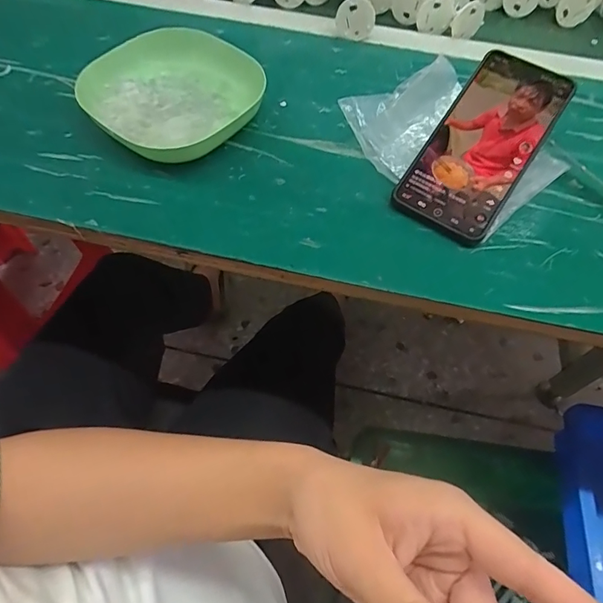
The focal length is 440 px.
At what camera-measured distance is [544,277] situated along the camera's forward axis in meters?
0.331

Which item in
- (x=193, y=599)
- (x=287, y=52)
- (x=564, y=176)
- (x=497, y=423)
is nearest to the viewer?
(x=193, y=599)

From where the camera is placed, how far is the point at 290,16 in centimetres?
53.2

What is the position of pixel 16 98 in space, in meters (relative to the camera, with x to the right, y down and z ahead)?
(-0.270, -0.192, 0.419)

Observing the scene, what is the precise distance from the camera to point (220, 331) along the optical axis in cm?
110.4

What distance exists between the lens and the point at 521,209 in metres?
0.359

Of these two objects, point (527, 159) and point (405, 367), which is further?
point (405, 367)

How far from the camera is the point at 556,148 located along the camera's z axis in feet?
1.308

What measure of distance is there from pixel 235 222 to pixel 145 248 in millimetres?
72

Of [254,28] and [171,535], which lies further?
[254,28]

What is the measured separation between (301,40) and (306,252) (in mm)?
281

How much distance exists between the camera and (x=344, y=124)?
415 millimetres

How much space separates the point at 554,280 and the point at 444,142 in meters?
0.138

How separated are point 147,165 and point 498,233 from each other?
287 mm

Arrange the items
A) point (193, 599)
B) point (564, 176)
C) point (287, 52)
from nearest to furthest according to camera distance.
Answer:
1. point (193, 599)
2. point (564, 176)
3. point (287, 52)

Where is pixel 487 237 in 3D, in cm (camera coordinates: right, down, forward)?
(14.2, -4.9, 34.2)

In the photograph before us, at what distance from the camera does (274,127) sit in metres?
0.403

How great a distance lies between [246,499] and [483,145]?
315 mm

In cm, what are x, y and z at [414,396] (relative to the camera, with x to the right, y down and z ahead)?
(27.4, 23.2, 107.3)

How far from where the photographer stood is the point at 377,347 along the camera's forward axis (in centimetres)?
114.6

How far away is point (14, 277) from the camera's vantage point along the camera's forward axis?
50.02 inches

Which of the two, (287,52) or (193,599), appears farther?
(287,52)

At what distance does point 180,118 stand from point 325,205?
0.150m
